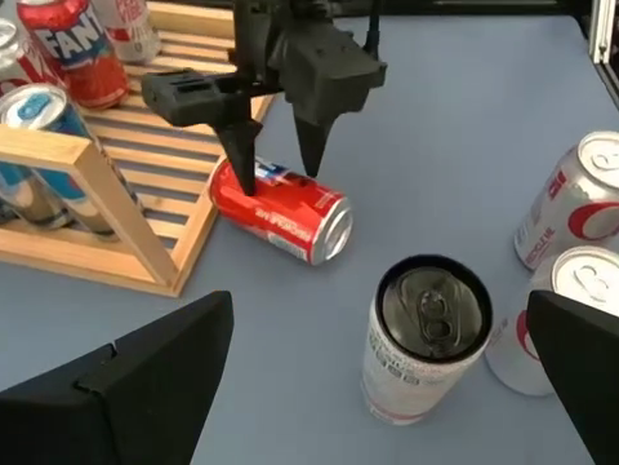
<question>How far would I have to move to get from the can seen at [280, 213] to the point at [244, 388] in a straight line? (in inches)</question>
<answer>5.6 in</answer>
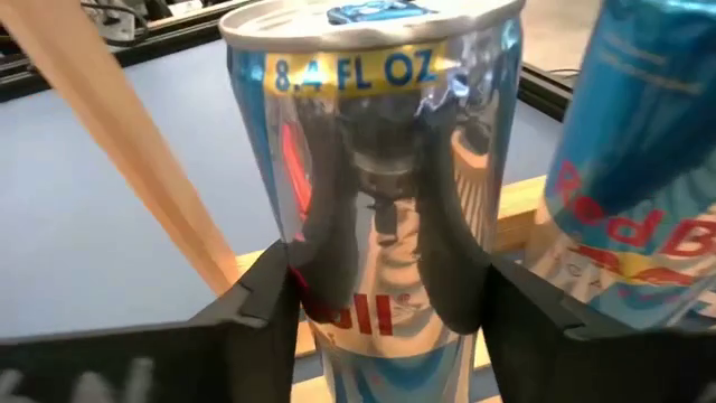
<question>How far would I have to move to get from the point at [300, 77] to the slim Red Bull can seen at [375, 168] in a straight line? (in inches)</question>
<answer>0.8 in</answer>
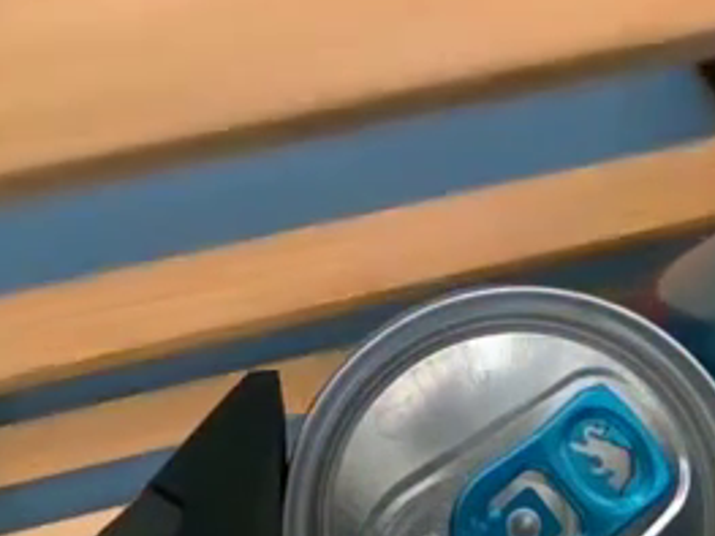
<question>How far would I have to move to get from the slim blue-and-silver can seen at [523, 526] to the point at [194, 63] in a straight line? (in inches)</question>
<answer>2.2 in</answer>
